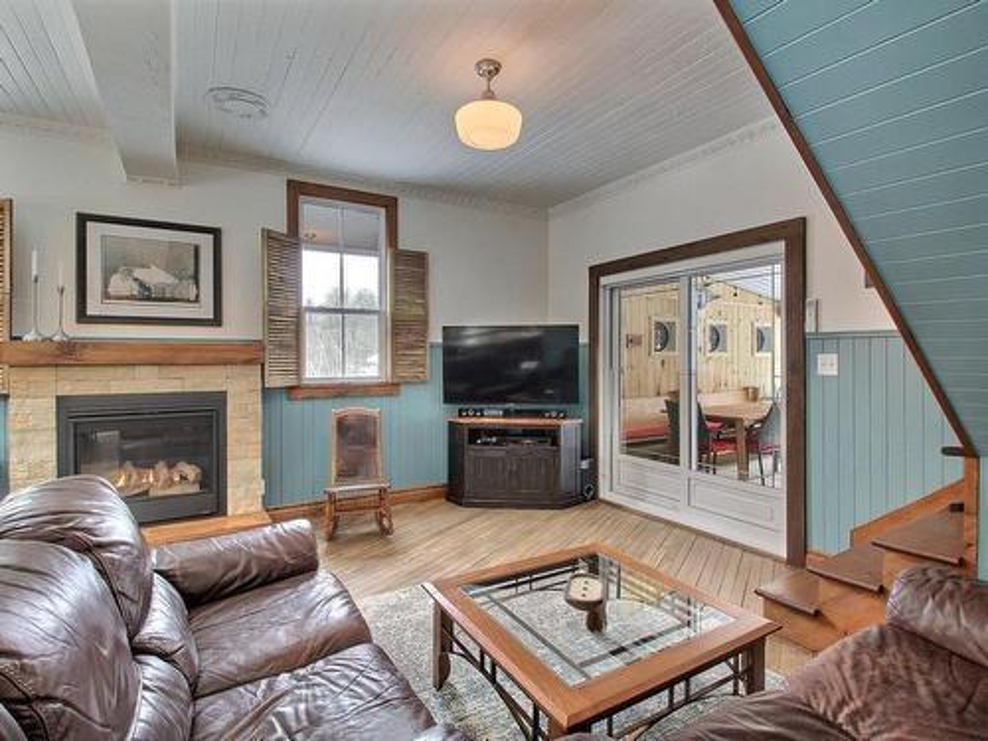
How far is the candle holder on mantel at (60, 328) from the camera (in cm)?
325.6
